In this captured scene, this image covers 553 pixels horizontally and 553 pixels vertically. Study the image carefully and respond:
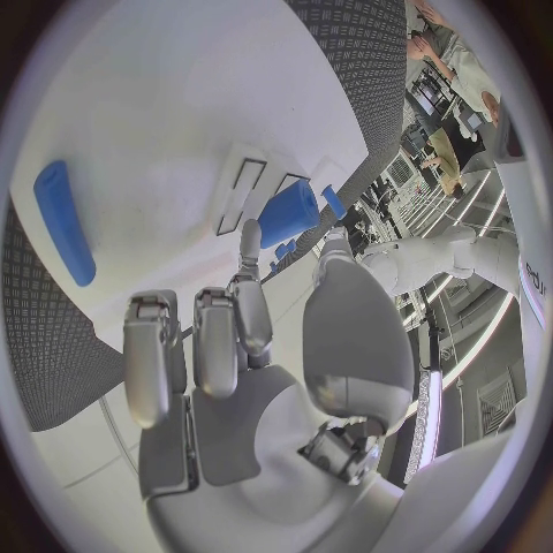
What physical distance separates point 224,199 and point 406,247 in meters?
0.40

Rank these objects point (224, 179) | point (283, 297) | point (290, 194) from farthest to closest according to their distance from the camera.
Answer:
1. point (283, 297)
2. point (290, 194)
3. point (224, 179)

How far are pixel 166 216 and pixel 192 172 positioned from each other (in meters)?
0.03

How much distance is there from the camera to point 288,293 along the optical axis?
1.26 metres

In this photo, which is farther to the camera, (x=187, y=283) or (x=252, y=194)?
(x=187, y=283)

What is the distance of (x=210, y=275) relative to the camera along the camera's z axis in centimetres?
19.2

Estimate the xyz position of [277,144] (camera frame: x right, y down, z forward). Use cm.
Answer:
(0.4, -7.4, 9.5)

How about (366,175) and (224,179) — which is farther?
(366,175)

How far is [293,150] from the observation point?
0.11m

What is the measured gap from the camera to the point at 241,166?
0.253ft

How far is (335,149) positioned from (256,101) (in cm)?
12.5

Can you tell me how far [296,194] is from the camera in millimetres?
104

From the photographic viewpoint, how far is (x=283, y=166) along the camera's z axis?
0.10 m

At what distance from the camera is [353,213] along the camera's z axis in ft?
5.04

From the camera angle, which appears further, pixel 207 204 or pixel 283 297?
pixel 283 297

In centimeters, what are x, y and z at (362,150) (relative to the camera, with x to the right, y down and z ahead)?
(14.7, -16.2, 19.3)

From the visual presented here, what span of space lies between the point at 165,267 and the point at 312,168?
0.538 ft

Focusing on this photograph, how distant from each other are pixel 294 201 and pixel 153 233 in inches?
3.78

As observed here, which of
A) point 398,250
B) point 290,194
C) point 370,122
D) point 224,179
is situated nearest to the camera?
point 224,179

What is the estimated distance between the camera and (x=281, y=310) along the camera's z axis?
1.25 meters

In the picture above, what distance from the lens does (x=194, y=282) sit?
0.569 ft

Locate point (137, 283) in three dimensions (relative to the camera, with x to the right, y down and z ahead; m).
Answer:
(-0.108, 0.005, 0.098)

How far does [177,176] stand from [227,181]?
3.0 centimetres
